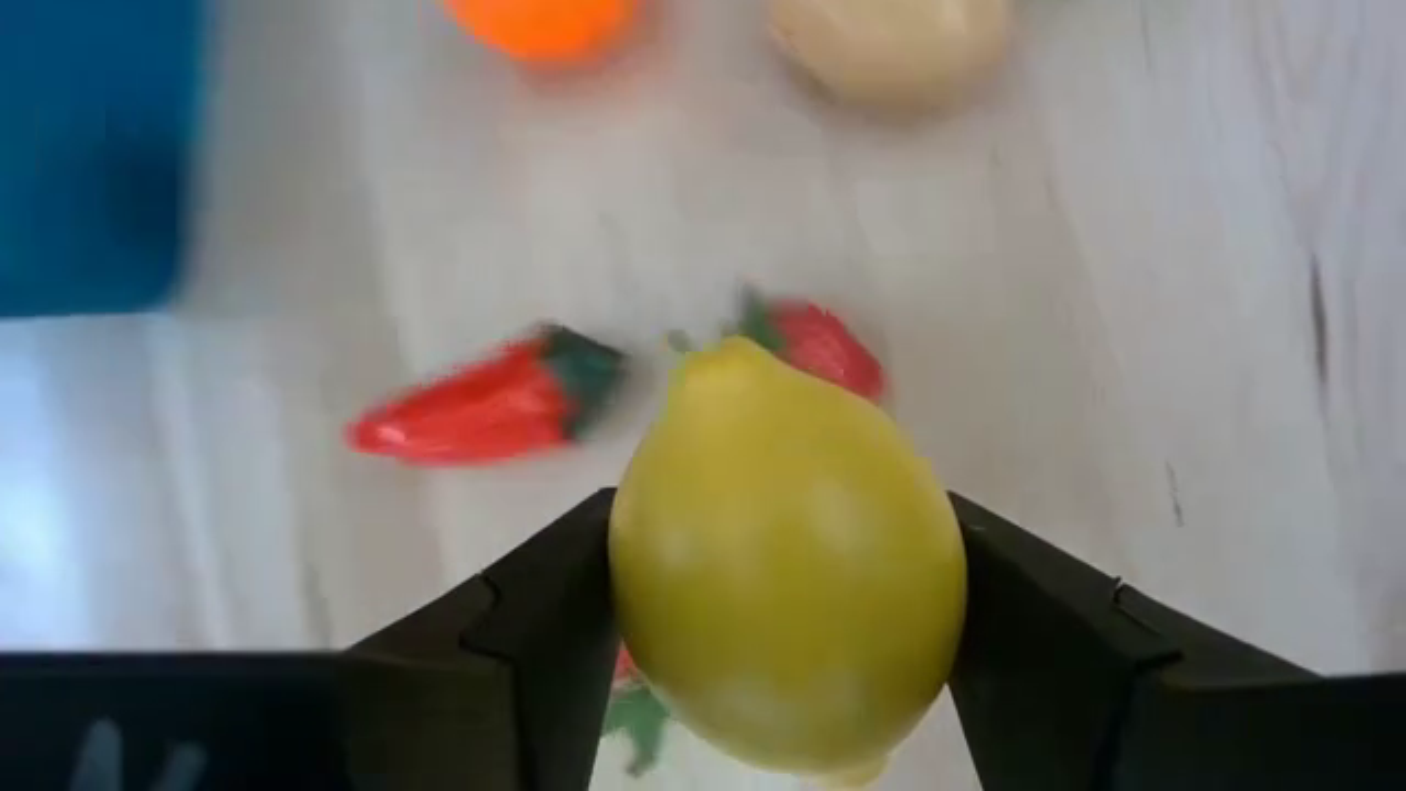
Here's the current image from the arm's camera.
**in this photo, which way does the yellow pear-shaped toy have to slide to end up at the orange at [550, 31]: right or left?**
left

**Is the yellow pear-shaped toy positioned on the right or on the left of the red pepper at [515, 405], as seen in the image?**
right

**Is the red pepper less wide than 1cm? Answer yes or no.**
no

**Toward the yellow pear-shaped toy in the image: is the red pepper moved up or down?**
down

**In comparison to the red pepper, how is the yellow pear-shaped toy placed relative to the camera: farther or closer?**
closer

